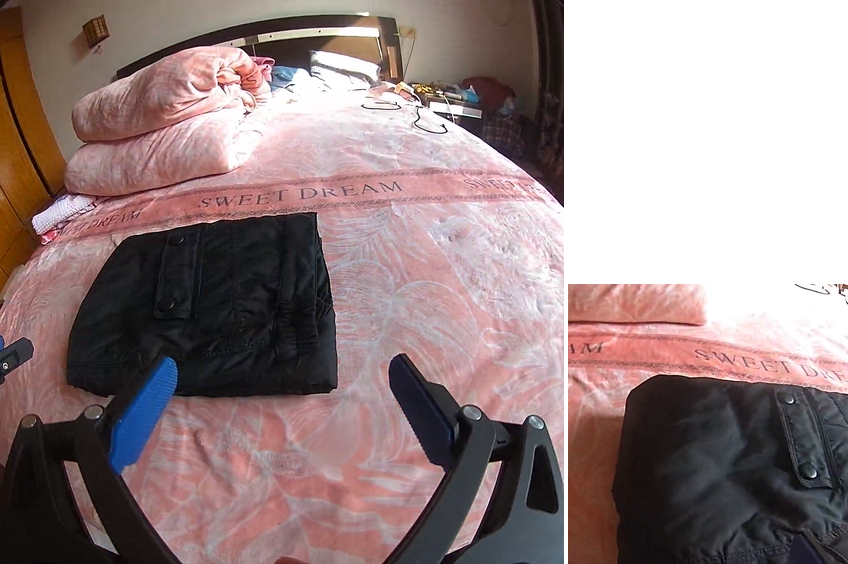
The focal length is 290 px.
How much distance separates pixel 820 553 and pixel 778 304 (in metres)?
0.887

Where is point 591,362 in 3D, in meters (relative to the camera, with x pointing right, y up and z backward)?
(-0.198, 0.111, -0.462)

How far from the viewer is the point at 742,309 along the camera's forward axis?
0.752 meters

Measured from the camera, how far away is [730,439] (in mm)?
263

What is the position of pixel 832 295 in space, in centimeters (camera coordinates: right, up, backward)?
(57.8, 58.9, -113.7)

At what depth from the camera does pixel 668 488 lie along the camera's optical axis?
0.707 ft

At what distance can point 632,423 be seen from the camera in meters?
0.277

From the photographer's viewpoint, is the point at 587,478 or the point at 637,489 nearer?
the point at 637,489

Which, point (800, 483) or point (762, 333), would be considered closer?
point (800, 483)

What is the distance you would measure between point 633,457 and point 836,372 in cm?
48.2

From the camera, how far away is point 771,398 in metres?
0.293

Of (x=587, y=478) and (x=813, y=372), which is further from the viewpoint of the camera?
(x=813, y=372)

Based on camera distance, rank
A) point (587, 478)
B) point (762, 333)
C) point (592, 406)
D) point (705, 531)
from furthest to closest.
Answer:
1. point (762, 333)
2. point (592, 406)
3. point (587, 478)
4. point (705, 531)

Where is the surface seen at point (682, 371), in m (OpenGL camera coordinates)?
(-0.041, 0.086, -0.463)

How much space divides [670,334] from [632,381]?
182mm

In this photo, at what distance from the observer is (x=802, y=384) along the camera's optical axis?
0.497m

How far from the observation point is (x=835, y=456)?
26.8 cm

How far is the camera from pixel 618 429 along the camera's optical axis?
353 millimetres

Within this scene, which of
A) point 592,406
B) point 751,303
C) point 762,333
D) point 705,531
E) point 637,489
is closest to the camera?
point 705,531

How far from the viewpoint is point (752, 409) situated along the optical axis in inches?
11.19

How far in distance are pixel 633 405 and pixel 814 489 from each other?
0.201 m

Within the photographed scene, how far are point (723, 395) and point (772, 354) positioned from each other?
0.323 metres

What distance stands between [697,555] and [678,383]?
0.607 feet
